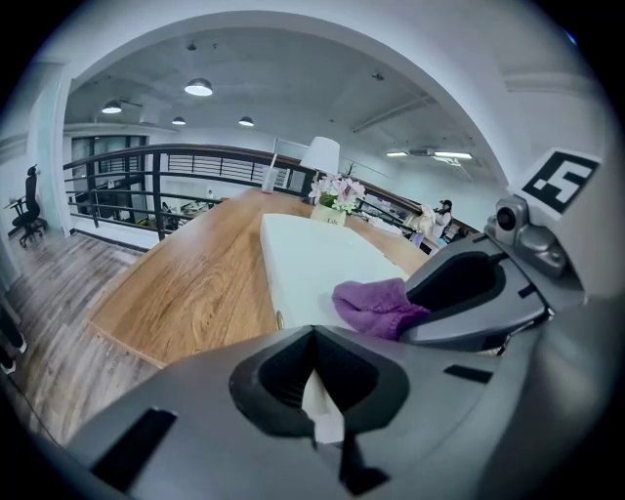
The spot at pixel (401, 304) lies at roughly 0.1 meters from the camera.
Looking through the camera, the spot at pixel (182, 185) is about 3.2 meters away.
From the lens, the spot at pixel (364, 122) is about 3.6 meters away.
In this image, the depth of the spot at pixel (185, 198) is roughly 1.0 meters.
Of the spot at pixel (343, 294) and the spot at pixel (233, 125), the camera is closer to the spot at pixel (343, 294).
